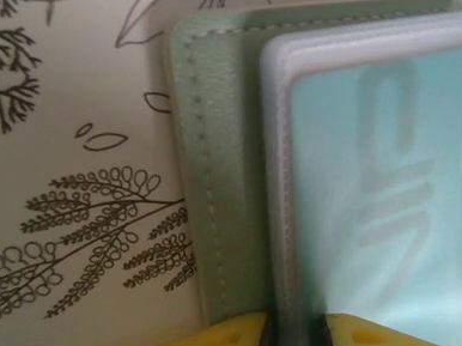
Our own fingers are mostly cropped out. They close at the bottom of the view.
Query: Tell me how much farther the gripper must advance to line up with the teal credit card seen at (403, 200). (in m) Leave out the unit.
Result: 0.017
Query: What lateral and vertical jog brings the TCP onto the line toward the teal credit card seen at (403, 200)? (in m) Leave out the unit. Use signs: + is right and down.
Result: 0.023, -0.021
